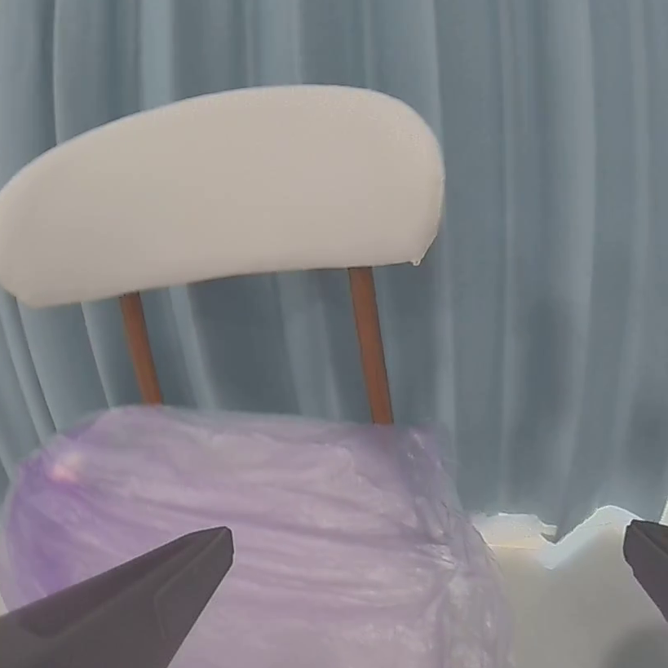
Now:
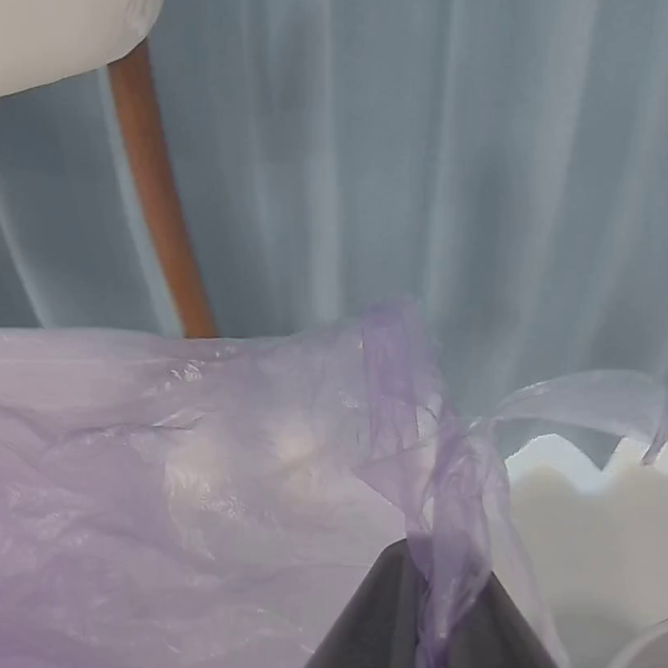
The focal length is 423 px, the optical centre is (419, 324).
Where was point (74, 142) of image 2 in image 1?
[257, 301]
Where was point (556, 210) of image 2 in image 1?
[587, 328]
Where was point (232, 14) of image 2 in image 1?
hidden
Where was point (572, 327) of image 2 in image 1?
[611, 411]
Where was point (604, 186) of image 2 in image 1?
[616, 307]
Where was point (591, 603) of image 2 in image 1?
[664, 625]
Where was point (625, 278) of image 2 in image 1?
[643, 368]
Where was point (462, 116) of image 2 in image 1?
[519, 276]
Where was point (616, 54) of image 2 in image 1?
[609, 223]
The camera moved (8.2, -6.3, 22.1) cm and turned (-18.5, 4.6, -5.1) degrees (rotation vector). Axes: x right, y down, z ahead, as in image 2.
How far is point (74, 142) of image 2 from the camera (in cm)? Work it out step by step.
In image 1: (257, 301)
Lens distortion: too large to triangulate
Estimated depth: about 36.0 cm
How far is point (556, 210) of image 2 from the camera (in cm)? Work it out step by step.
In image 1: (587, 328)
Lens distortion: too large to triangulate
Estimated depth: about 39.7 cm
